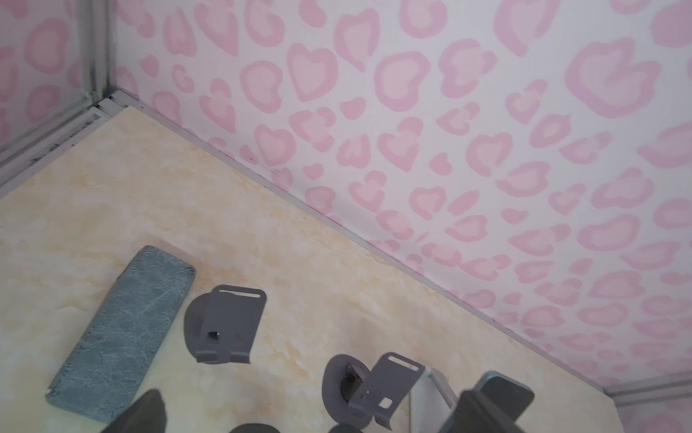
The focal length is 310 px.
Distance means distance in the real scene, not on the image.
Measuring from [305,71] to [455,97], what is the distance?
0.203 m

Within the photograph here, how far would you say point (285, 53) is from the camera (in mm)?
424

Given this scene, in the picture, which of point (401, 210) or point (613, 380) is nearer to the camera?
point (401, 210)

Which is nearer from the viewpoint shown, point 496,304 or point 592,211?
point 592,211

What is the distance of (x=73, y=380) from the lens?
0.237m

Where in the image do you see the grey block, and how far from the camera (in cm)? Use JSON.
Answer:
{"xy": [123, 343], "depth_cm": 27.2}

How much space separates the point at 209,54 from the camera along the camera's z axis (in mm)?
439

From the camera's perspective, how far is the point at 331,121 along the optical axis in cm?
47.5

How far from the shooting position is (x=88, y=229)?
1.104 feet

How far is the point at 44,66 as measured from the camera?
38.8 centimetres

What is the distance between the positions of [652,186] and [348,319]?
1.440 ft

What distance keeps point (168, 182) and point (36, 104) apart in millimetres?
213

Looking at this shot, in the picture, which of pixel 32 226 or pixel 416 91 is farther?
pixel 416 91

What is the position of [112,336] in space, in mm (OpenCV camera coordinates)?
(-225, 108, 269)

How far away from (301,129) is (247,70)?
111mm

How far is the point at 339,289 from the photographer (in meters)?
0.492

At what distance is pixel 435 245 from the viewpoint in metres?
0.593

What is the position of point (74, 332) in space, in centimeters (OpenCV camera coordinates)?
(-27.5, 11.0, 27.8)
